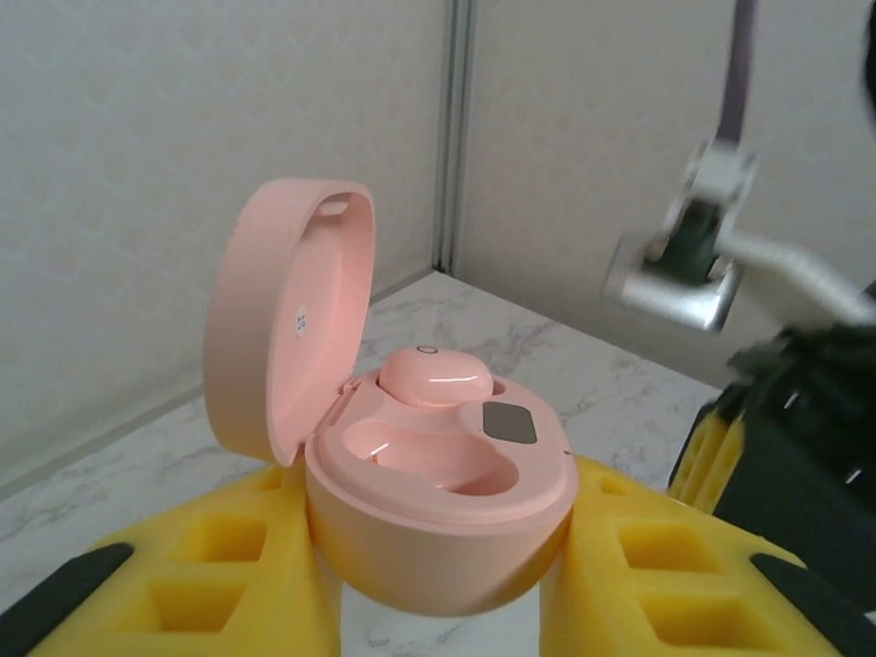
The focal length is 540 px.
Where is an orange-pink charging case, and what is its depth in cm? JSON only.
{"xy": [445, 533], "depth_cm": 6.0}
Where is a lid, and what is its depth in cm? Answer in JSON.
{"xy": [296, 240], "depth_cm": 6.0}
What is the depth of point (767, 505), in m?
0.148
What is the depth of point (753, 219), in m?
0.644
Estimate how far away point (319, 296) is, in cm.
9.4
